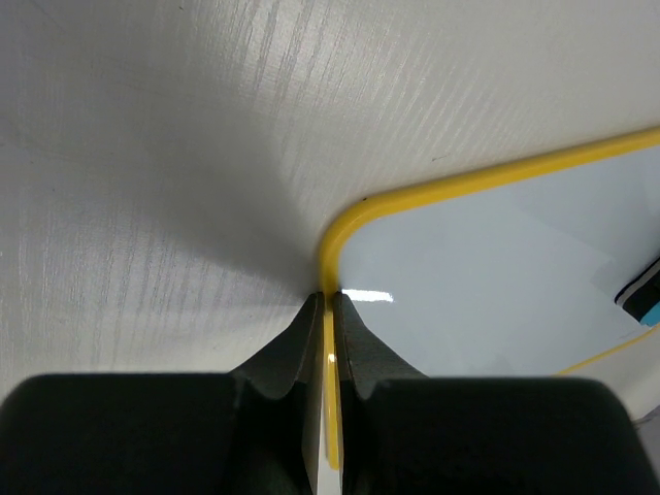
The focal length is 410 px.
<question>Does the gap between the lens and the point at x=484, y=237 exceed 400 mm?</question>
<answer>No</answer>
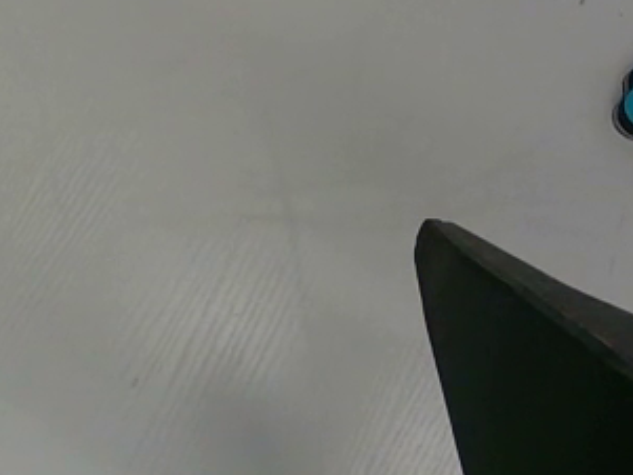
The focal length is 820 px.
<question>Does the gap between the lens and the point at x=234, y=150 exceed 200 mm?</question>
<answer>Yes</answer>
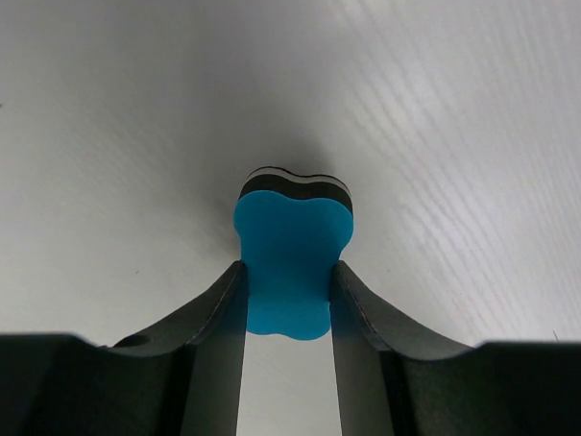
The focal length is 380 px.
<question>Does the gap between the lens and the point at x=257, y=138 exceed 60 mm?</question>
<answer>Yes</answer>
